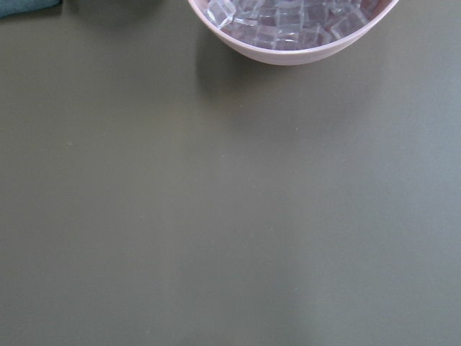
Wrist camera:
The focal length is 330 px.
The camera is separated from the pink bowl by 27.8 cm.
